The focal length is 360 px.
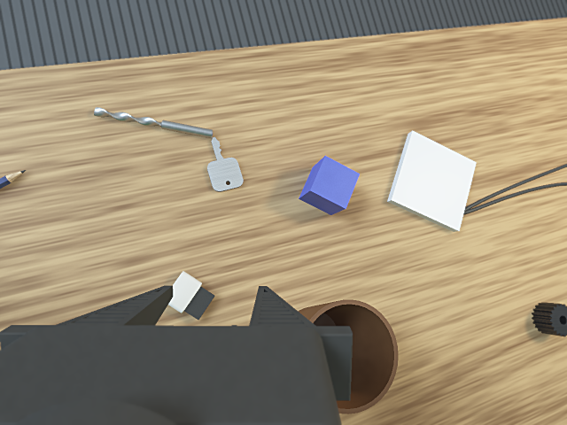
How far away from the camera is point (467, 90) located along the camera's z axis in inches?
15.63

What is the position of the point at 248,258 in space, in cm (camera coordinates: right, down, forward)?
(-3.0, 3.9, 31.0)

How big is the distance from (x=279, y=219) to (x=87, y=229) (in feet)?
0.506

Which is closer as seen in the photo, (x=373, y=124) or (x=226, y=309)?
(x=226, y=309)

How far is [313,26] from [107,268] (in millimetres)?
1110

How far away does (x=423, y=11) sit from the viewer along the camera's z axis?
4.200 feet

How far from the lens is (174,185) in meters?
0.305

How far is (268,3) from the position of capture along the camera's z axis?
1136mm

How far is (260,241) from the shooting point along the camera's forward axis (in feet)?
1.033

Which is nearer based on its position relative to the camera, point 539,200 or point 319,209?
point 319,209

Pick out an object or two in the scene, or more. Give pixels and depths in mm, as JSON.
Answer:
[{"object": "cup", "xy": [367, 350], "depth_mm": 273}, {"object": "gear", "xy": [550, 318], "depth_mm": 351}, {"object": "tile", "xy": [432, 181], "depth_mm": 357}, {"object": "key", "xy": [223, 171], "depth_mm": 314}, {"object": "plug", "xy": [190, 296], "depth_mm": 284}, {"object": "cube", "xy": [329, 186], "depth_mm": 302}]

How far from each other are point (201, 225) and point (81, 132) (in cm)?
12.2

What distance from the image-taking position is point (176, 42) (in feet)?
3.420

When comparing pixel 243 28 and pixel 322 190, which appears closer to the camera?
pixel 322 190

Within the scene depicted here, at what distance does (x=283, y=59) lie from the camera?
0.349 metres

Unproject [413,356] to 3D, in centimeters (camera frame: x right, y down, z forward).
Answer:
(11.8, 13.1, 33.1)

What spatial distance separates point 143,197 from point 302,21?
1056 mm

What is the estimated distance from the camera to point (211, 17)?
108.2 cm
